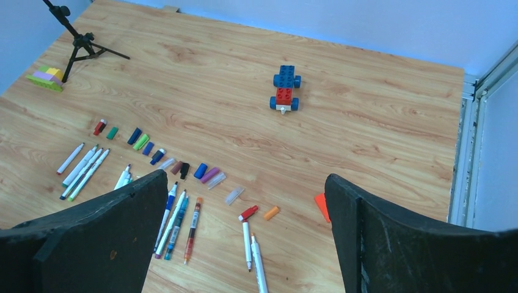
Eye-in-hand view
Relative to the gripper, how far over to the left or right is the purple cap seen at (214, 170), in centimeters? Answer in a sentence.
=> Measured left/right from the fingertips, the purple cap seen at (214, 170) sits 7.9 cm to the left.
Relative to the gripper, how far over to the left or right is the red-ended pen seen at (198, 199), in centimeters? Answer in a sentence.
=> Measured left/right from the fingertips, the red-ended pen seen at (198, 199) sits 10.7 cm to the left.
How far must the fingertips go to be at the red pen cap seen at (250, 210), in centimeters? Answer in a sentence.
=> Distance from the claw tips to the red pen cap seen at (250, 210) is estimated at 35.0 cm.
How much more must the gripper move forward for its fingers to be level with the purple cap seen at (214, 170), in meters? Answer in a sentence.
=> For the fingertips to be even with the purple cap seen at (214, 170), the arm must advance 0.219 m.
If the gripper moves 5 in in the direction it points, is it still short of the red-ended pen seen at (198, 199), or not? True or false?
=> true
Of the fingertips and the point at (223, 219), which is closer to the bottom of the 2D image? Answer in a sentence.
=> The point at (223, 219) is nearer the bottom of the 2D image than the fingertips.
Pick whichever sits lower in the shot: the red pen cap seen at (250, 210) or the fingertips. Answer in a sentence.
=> In the shot, the red pen cap seen at (250, 210) appears lower than the fingertips.
